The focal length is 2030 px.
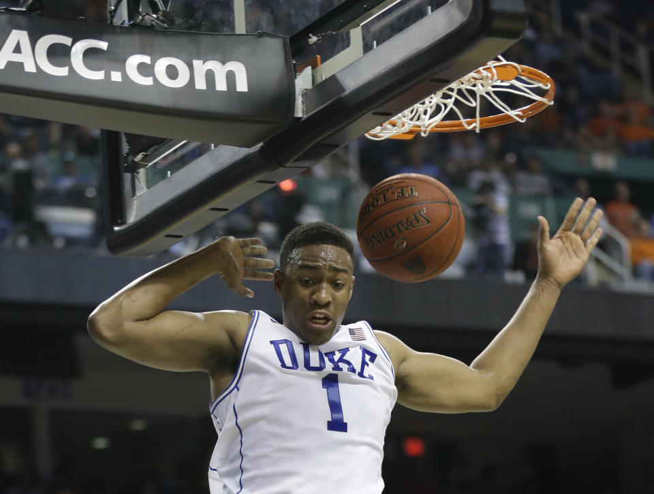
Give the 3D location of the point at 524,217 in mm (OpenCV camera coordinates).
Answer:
(1637, -249, 16875)

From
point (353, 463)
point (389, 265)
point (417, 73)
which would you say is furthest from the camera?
point (389, 265)

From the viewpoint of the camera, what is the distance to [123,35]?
15.2ft

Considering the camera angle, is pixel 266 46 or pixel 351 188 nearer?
pixel 266 46

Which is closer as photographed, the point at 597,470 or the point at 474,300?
the point at 474,300

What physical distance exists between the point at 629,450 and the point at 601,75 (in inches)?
180

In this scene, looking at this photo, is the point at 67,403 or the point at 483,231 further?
the point at 67,403

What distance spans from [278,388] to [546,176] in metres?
13.8

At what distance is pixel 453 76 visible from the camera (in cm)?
433

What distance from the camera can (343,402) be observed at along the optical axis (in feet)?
17.3

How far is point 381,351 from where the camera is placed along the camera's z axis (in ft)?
18.5

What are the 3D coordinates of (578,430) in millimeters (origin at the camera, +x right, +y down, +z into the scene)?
(3210, 2346, 25922)

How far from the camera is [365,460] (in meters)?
5.19

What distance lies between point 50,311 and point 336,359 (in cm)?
1029

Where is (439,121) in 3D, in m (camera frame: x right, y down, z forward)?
(0.37, -0.41, 6.67)

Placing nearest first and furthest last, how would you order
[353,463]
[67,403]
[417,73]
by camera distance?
[417,73]
[353,463]
[67,403]

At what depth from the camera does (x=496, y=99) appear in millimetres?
7070

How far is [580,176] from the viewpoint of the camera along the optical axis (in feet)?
64.3

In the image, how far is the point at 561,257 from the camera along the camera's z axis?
19.6 feet

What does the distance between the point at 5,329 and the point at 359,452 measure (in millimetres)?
12248

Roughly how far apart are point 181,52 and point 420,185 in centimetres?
174

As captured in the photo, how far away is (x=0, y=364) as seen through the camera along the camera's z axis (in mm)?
17297

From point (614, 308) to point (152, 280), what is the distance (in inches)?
492
